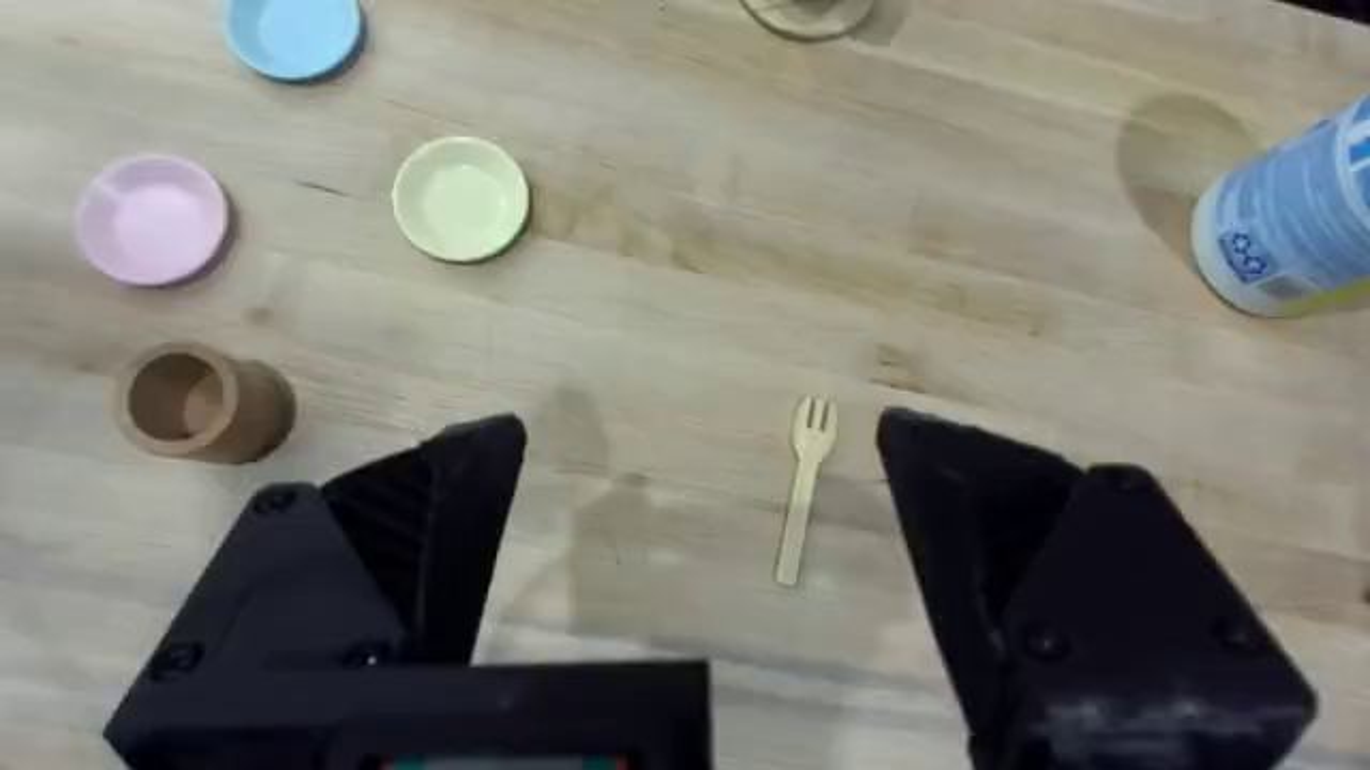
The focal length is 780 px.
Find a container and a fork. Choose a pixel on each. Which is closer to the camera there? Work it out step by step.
Container: at (200, 403), depth ≈ 42.1 cm
Fork: at (803, 514), depth ≈ 46.5 cm
Comparison: 42.1 < 46.5
Closer to the camera: container
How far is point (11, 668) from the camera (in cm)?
40.2
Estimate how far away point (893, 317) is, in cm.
50.1
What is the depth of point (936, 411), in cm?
49.0
